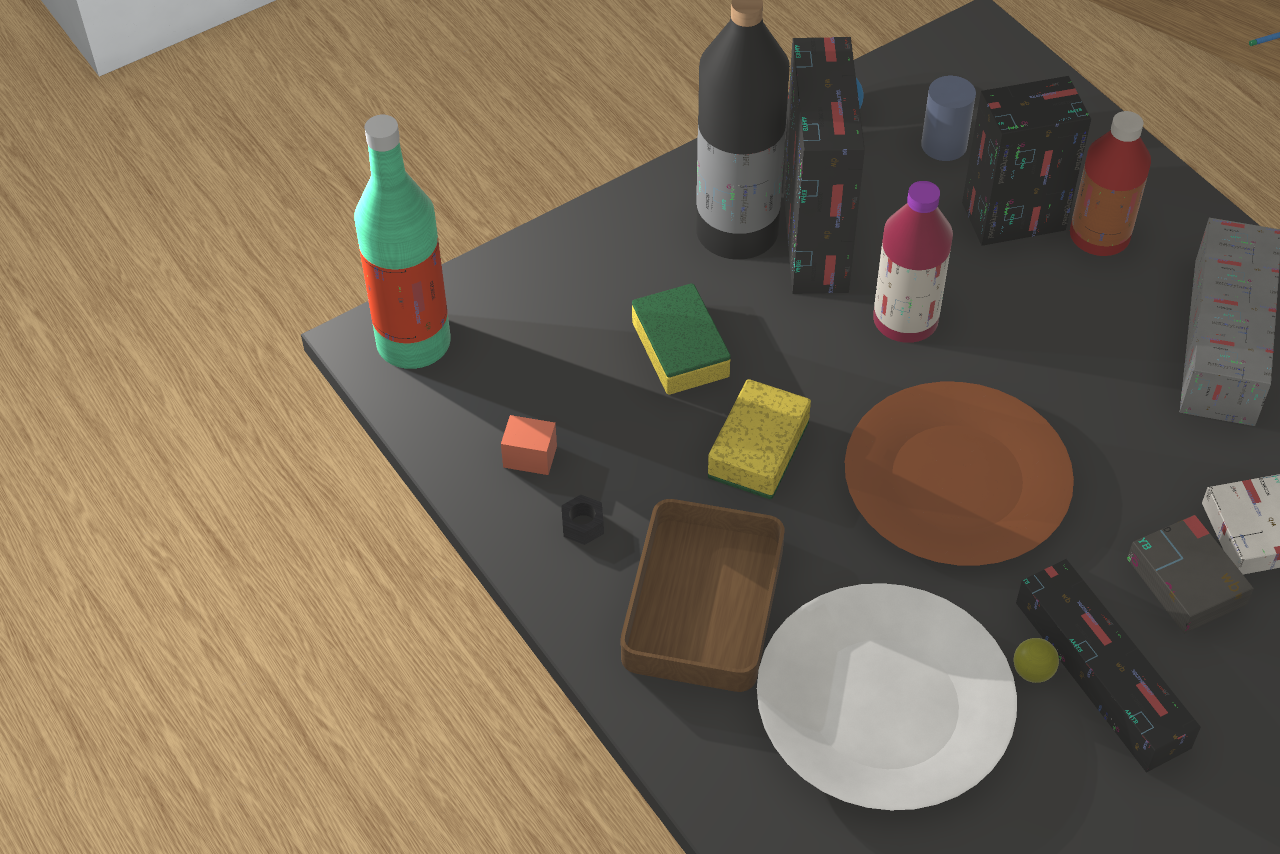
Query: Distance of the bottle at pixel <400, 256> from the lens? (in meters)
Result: Approximately 1.93 metres.
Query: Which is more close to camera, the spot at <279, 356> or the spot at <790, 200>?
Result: The spot at <790, 200>.
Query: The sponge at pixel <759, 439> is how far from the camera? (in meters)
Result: Approximately 1.96 metres.
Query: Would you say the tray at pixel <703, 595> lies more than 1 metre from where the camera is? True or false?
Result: True.
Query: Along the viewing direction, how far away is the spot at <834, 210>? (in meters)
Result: Approximately 2.02 metres.
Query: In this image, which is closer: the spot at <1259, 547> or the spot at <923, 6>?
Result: The spot at <1259, 547>.
